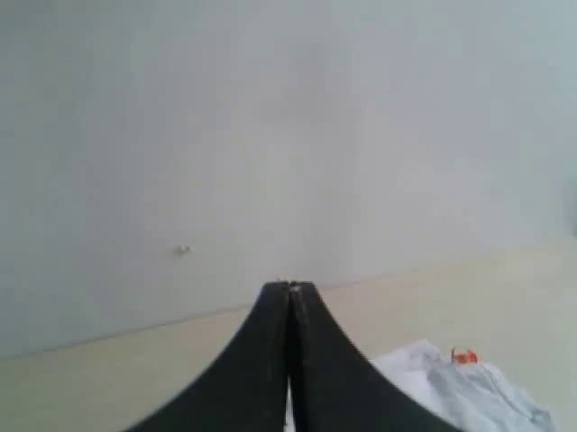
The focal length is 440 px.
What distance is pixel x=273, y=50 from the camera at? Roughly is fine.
55 centimetres

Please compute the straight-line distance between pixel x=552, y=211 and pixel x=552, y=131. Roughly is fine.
20 centimetres

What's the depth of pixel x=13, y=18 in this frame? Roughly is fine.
44 centimetres

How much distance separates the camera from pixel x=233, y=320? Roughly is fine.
71 centimetres

